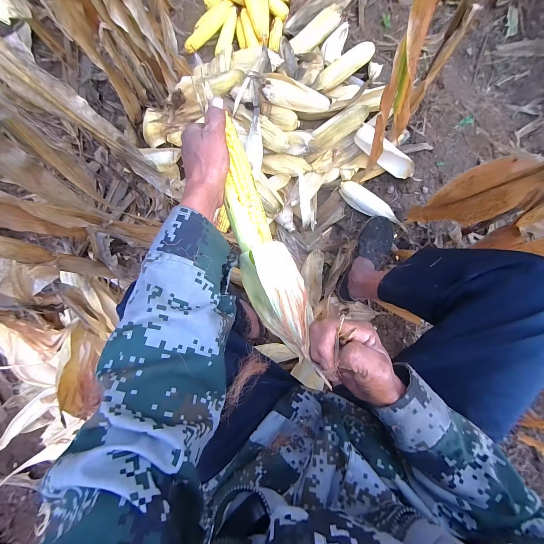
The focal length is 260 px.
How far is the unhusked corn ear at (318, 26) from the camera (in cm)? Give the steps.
Edges: (293, 53), (340, 9)
True size ≈ 22.4 cm
Size in the image = sqrt((340 - 293)^2 + (53 - 9)^2) = 64 px
Depth = focal length * true size / size in the image = 260 * 22.4 / 64 = 91.0 cm
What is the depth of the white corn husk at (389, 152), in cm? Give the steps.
Edges: (357, 131), (411, 176)
True size ≈ 21.4 cm
Size in the image = sqrt((411 - 357)^2 + (176 - 131)^2) = 70 px
Depth = focal length * true size / size in the image = 260 * 21.4 / 70 = 79.5 cm
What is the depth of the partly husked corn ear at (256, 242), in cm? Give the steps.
Edges: (226, 113), (329, 387)
True size ≈ 40.4 cm
Size in the image = sqrt((329 - 226)^2 + (387 - 113)^2) = 293 px
Depth = focal length * true size / size in the image = 260 * 40.4 / 293 = 35.8 cm
